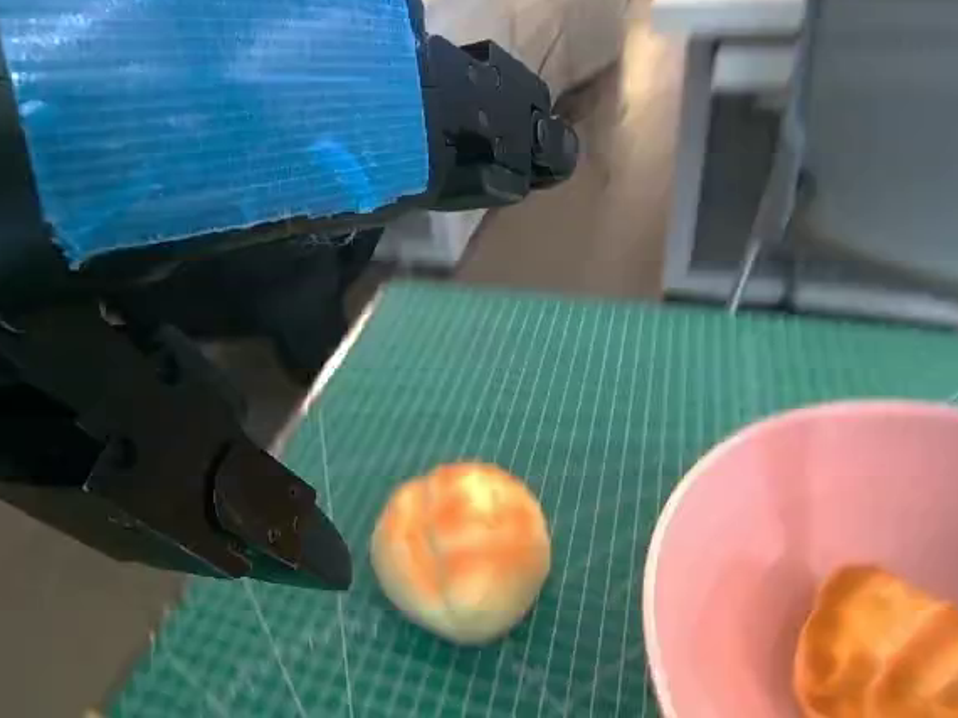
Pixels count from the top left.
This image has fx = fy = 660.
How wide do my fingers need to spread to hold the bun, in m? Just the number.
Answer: 0.075
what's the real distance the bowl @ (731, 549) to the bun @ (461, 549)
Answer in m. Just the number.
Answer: 0.103
